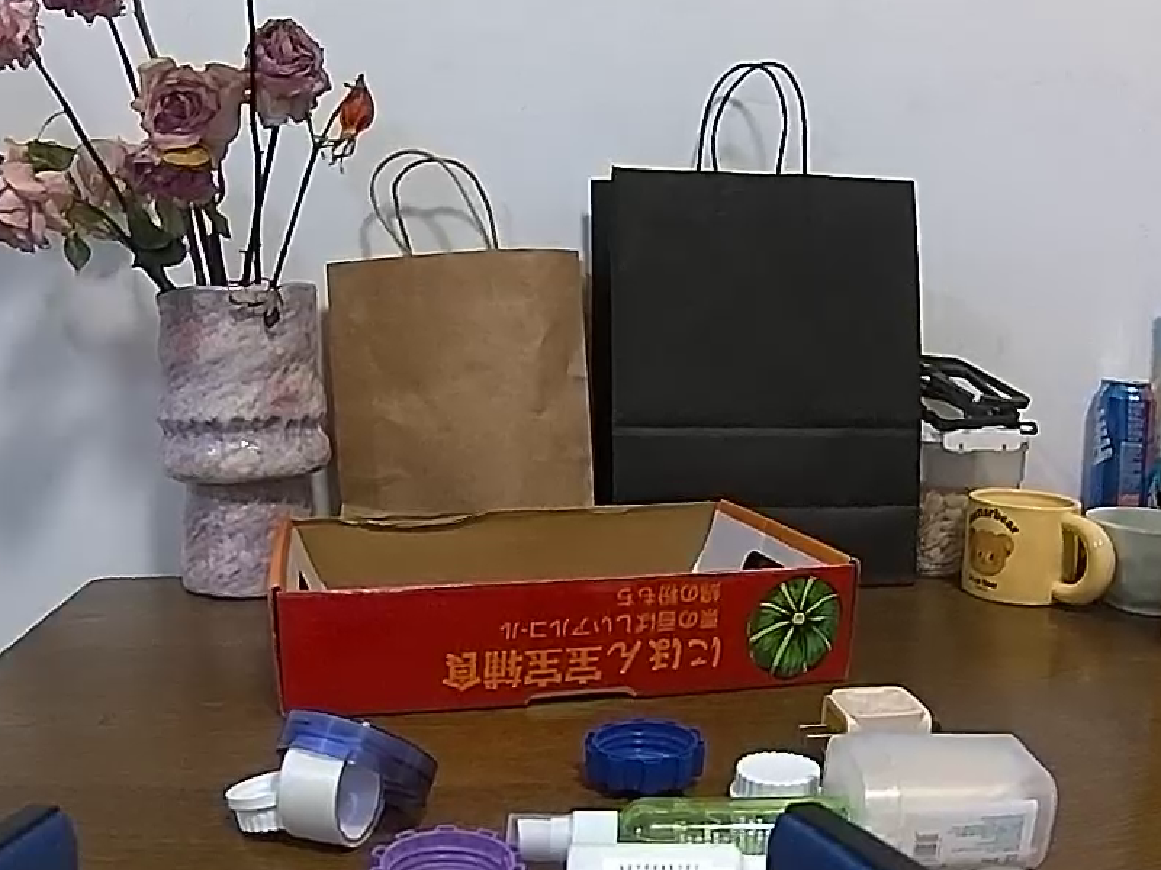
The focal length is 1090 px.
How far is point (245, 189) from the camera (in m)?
0.876
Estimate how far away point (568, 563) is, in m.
0.797
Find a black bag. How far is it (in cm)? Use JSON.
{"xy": [756, 361], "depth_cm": 79.3}
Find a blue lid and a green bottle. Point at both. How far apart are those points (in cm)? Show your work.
Blue lid: at (643, 754), depth ≈ 48.0 cm
Green bottle: at (701, 821), depth ≈ 37.7 cm
Offset across the image ≈ 0.5 cm
Depth offset = 48.0 - 37.7 = 10.3 cm
Total distance = √(offset across the image² + depth offset²) = √(0.5² + 10.3²) = 10.3 cm
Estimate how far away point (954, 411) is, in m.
0.804
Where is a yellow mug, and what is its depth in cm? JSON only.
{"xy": [1028, 545], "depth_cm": 72.9}
